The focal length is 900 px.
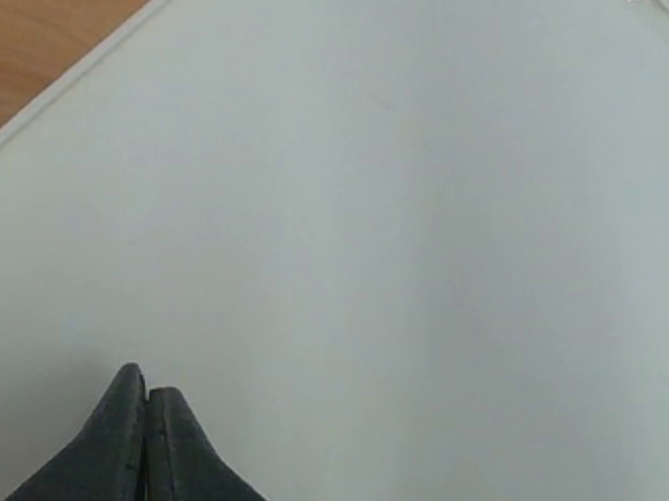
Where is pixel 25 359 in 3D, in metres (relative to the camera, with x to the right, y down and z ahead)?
(-0.051, 0.018, 0.141)

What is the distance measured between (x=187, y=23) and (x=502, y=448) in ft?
0.340

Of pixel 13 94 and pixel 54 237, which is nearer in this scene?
pixel 54 237

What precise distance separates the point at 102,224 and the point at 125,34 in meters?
0.042

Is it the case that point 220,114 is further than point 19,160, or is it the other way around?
point 220,114

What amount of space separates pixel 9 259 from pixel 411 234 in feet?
0.266

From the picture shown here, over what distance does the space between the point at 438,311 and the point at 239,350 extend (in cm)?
4.4

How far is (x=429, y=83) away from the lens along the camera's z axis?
0.668ft

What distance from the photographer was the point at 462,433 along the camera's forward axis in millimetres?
175

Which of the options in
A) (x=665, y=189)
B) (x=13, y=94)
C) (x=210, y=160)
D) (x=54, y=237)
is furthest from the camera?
(x=13, y=94)

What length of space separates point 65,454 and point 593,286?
5.22 inches

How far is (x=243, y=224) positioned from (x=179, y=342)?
27 mm

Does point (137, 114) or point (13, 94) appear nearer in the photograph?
point (137, 114)

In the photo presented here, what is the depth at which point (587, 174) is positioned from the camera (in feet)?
0.701

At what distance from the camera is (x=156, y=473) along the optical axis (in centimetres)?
10.2

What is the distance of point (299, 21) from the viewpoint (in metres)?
0.194

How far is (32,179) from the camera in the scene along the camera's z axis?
15.4 centimetres

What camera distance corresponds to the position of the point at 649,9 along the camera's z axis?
0.243 metres

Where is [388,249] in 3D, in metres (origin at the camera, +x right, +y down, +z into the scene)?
(0.010, 0.000, 0.183)

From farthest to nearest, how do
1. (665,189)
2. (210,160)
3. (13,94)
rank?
(13,94) > (665,189) > (210,160)

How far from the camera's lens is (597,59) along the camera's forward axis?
22.8 cm

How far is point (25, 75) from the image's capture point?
42.8 centimetres

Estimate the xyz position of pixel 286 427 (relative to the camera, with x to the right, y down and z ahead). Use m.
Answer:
(-0.009, 0.031, 0.159)
